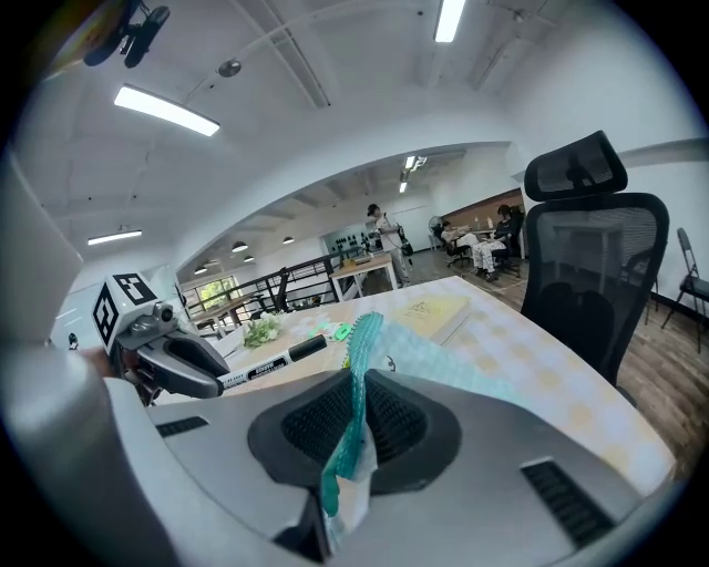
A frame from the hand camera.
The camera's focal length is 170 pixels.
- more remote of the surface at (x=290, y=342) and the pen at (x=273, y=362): the surface at (x=290, y=342)
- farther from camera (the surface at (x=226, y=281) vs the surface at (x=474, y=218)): the surface at (x=226, y=281)
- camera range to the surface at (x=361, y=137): 7.0 feet
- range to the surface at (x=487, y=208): 10.0 feet
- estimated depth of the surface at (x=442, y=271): 11.8 feet
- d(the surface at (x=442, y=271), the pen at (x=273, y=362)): 13.3 feet
